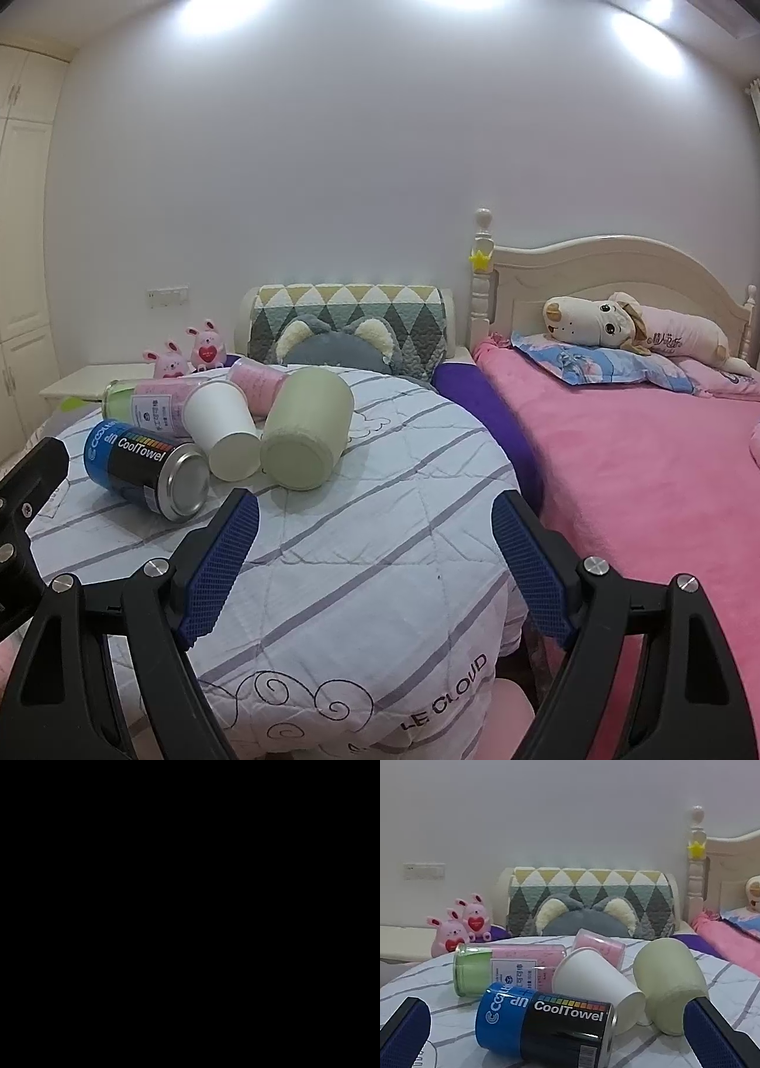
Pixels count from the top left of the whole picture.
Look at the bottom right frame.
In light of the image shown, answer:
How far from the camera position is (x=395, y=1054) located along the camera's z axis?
0.252 ft

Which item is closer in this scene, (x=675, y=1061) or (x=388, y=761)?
(x=675, y=1061)

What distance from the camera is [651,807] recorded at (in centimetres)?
127.7

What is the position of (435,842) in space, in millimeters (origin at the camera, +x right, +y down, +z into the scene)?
(-652, -350, 1373)

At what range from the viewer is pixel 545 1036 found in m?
0.22

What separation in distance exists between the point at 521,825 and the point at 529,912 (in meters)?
0.43

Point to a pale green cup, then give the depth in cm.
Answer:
(669, 978), 29.2 cm

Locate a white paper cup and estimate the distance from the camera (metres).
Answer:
(601, 984), 0.299 metres

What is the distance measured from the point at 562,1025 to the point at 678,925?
1.05 meters

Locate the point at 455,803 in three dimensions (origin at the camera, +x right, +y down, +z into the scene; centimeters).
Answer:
(-53.5, -52.5, 132.1)

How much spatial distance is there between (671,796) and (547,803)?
55.9 cm

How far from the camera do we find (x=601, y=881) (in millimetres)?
1236

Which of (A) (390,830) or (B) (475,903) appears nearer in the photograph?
(B) (475,903)

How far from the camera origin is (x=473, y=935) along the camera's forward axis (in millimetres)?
1004

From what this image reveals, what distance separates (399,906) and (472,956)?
1375 mm

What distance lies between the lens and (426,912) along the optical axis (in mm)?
1461

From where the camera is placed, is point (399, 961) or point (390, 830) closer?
point (399, 961)

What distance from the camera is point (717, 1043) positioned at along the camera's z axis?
0.272 feet

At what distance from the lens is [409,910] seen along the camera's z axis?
1.47 m

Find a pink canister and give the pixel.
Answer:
[599,943]
